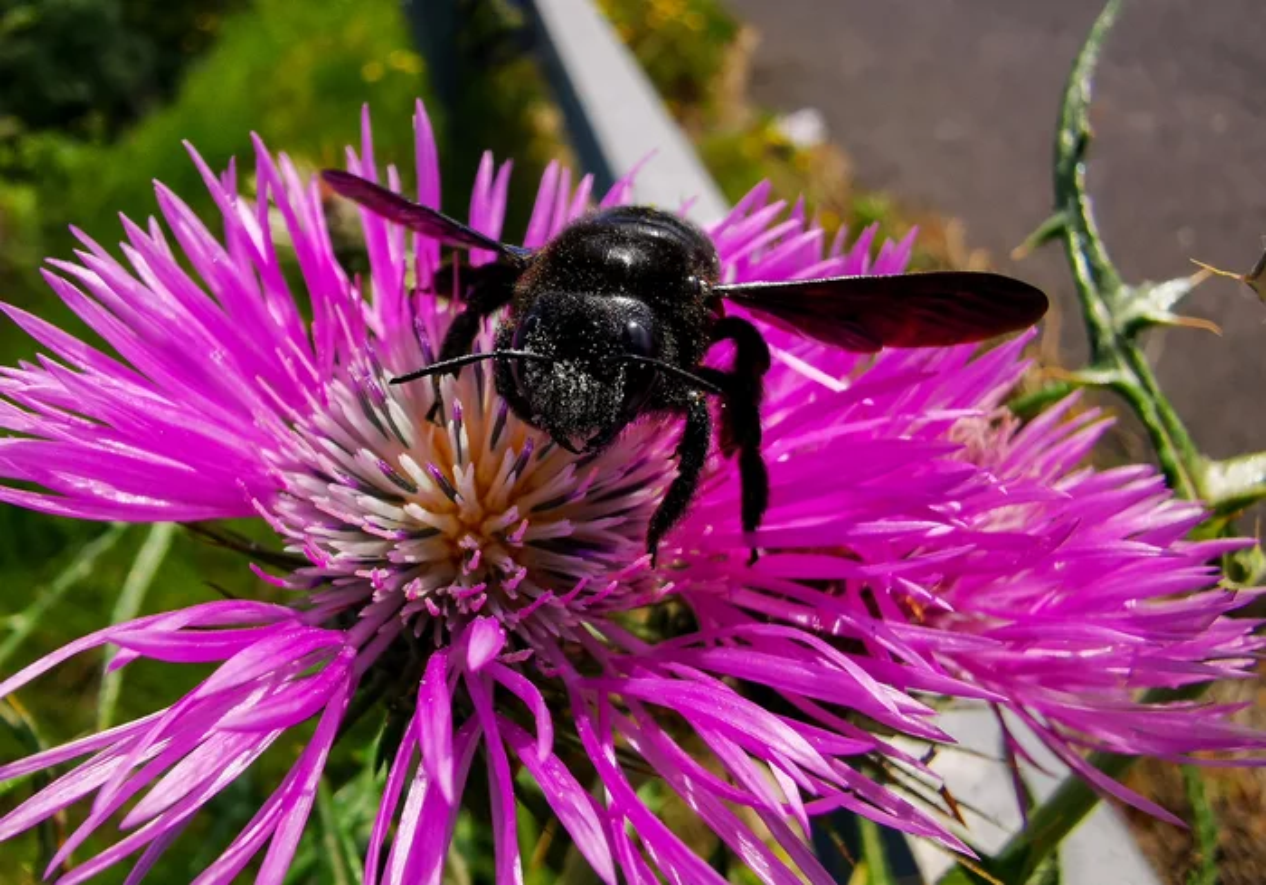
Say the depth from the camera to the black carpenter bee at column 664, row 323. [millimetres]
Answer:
66 mm
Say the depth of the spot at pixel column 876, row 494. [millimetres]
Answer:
67 mm
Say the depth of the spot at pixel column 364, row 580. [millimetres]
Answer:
72 mm
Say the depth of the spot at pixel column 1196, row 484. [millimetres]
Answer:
73 mm
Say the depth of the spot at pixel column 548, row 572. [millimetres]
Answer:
74 mm
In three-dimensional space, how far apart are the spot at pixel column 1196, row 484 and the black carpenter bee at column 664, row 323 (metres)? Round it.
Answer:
0.03 m
